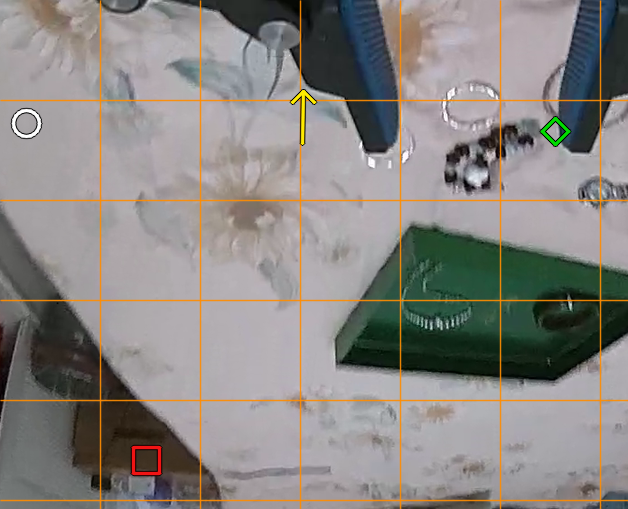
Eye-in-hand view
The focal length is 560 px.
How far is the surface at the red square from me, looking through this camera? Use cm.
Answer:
Approximately 155.4 cm.
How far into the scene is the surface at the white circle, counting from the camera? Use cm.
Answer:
About 35.9 cm.
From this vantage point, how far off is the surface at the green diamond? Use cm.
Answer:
35.3 cm or so.
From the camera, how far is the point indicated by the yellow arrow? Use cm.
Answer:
Estimated at 33.8 cm.
